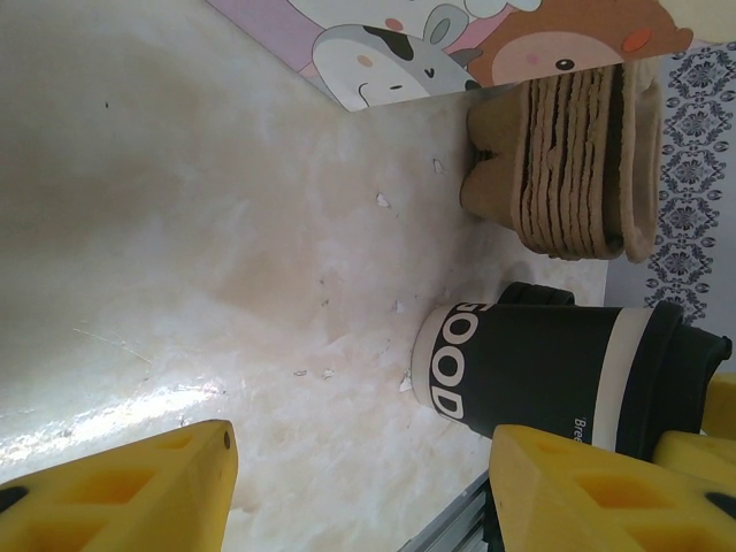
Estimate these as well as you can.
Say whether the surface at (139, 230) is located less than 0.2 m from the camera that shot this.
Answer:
Yes.
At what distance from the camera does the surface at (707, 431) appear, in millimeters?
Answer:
214 mm.
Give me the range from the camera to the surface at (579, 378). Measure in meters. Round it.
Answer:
0.18 m.
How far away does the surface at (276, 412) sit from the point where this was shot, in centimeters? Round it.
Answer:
17 cm.
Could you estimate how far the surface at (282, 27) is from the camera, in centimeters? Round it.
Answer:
14 cm.
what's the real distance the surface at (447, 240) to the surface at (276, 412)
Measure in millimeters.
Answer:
139 mm.
